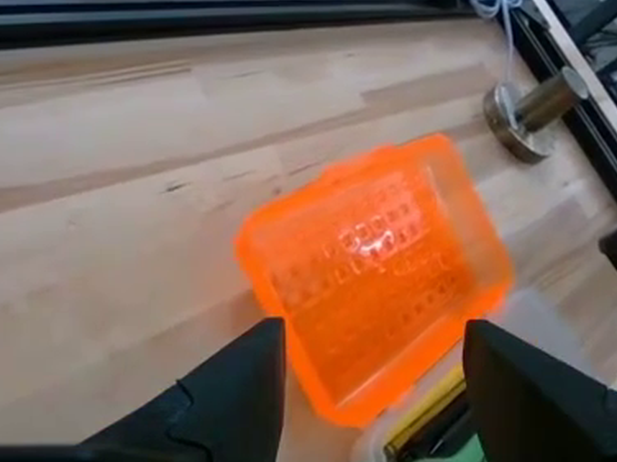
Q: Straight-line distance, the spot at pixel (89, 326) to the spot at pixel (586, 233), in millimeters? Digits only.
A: 512
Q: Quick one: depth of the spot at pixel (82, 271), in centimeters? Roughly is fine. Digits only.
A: 28
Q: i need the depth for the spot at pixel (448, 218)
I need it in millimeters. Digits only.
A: 433
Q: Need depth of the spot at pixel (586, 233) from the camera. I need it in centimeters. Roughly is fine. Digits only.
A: 57
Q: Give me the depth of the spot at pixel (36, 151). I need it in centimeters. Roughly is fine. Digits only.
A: 29
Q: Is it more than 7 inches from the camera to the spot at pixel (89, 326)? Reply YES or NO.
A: YES
